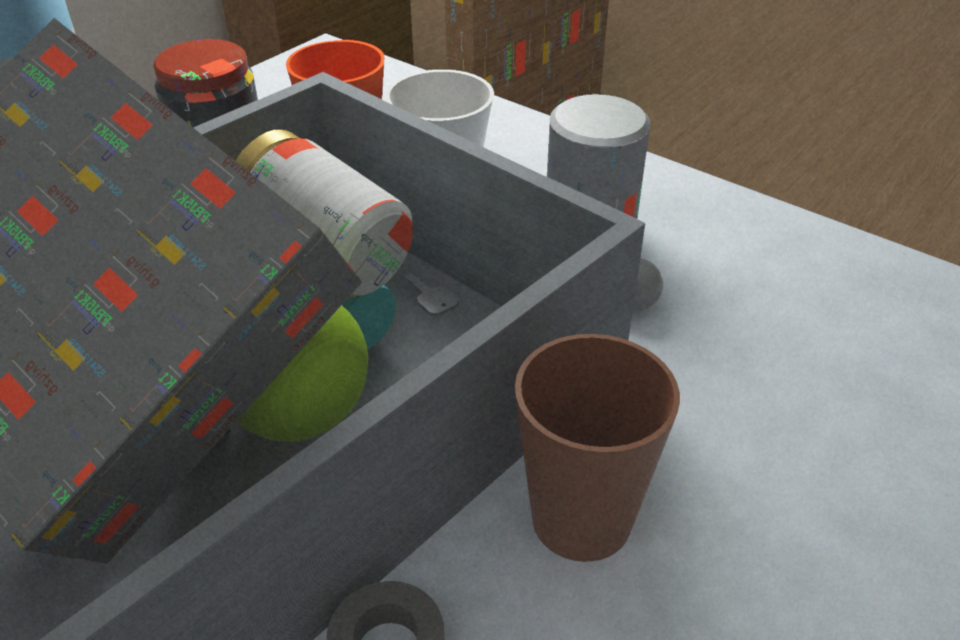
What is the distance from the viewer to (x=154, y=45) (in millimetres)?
2401

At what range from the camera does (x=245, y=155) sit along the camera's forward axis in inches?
22.09

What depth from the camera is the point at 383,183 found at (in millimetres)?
682

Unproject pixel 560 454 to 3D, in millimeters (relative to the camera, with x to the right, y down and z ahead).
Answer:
(39, 64, 425)

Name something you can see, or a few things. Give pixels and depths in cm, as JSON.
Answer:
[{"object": "box", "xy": [131, 297], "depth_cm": 39.7}]

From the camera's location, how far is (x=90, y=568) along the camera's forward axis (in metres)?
0.489

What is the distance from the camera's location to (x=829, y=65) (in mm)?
2989

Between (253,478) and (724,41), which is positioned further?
(724,41)

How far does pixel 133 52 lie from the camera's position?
2360 millimetres

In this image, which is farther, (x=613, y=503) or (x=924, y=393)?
(x=924, y=393)

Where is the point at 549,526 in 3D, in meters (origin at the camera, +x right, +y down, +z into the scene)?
(0.038, 0.112, 0.482)

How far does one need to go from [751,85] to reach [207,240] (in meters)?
2.774

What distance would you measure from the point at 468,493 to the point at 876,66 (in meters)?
2.961

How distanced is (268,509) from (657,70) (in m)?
2.826

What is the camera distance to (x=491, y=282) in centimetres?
64.9

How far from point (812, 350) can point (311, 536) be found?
15.10 inches

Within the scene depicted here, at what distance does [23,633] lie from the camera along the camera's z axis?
460 millimetres

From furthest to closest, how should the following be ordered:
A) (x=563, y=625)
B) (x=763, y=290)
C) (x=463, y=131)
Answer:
(x=463, y=131)
(x=763, y=290)
(x=563, y=625)
